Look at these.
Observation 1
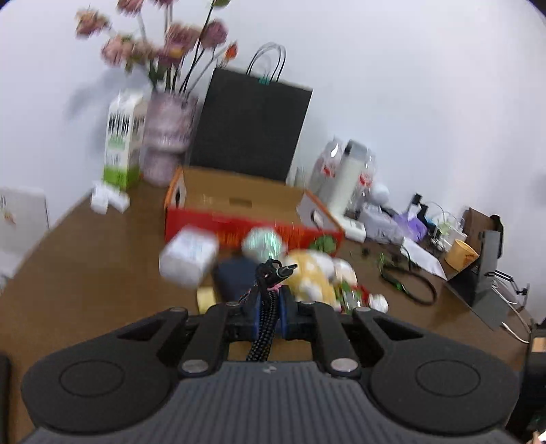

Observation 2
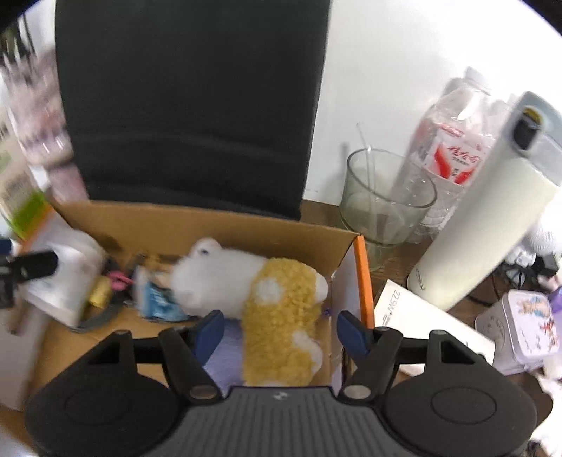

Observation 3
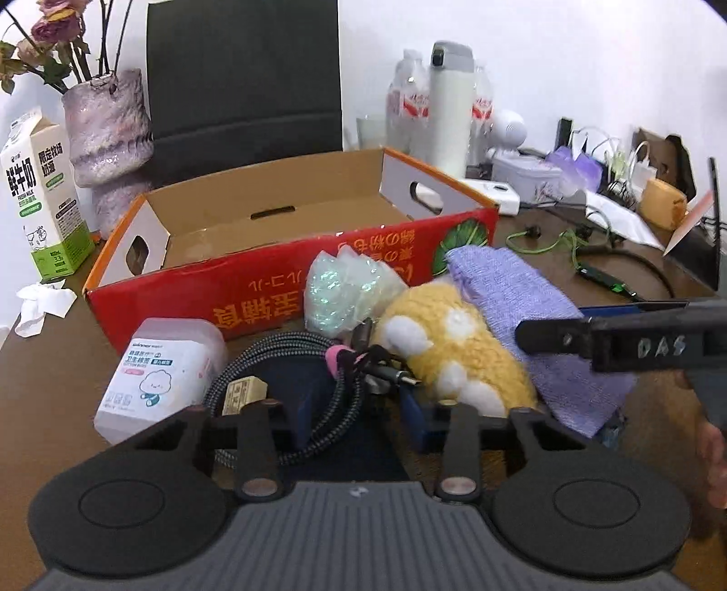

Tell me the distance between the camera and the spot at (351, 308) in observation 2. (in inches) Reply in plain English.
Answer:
7.1 in from the camera.
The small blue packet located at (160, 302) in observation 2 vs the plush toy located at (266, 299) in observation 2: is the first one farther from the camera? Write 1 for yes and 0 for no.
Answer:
1
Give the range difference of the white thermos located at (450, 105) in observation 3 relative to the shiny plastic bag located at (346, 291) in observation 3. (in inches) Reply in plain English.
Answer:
Around 8.3 in deeper.
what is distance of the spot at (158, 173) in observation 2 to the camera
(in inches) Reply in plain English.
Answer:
Estimated at 8.1 in.
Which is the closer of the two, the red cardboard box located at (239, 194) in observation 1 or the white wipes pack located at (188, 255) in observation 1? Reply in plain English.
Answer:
The white wipes pack is closer.
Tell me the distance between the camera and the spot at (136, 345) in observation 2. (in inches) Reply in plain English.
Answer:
Maybe 3.1 in.
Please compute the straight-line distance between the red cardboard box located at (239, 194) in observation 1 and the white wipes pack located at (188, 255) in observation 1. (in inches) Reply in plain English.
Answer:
Somewhere around 12.6 in.
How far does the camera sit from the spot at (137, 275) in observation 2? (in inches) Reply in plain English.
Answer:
8.3 in, roughly.
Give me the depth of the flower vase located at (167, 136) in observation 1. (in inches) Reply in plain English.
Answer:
21.5 in or so.
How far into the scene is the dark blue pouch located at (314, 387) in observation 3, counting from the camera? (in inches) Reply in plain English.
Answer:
Roughly 6.5 in.
